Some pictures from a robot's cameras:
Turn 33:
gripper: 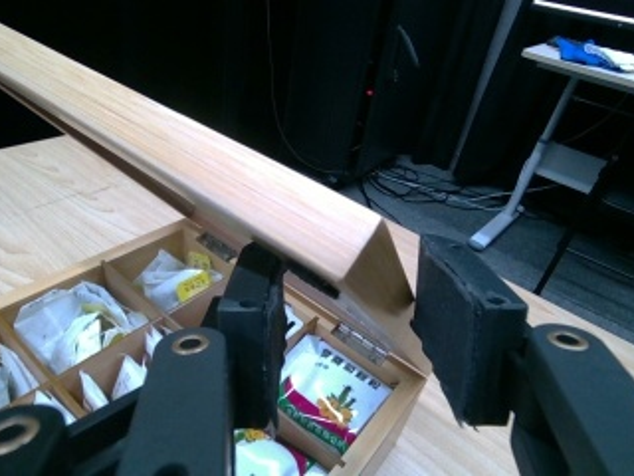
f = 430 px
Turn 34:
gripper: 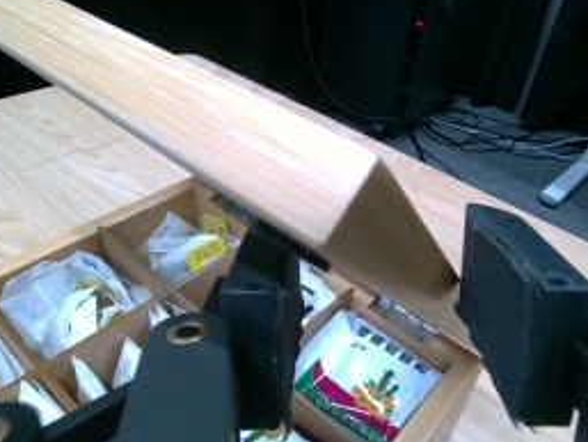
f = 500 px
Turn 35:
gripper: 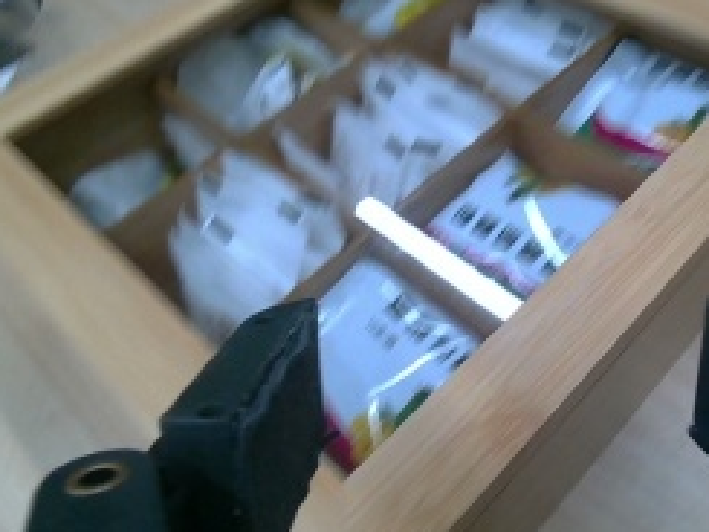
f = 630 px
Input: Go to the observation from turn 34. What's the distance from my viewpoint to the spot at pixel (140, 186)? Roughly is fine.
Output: 0.5 m
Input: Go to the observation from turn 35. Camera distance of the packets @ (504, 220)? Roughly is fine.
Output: 0.2 m
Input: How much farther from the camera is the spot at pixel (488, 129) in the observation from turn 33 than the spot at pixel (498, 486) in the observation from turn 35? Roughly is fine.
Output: 2.0 m
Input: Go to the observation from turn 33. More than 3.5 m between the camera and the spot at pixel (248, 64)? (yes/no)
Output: no
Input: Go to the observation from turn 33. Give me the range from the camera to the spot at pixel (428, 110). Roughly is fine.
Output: 2.3 m
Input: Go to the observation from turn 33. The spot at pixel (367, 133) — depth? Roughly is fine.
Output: 1.9 m
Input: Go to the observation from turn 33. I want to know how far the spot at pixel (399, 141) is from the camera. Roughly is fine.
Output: 2.2 m
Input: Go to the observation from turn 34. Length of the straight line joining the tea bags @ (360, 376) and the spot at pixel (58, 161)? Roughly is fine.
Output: 0.4 m
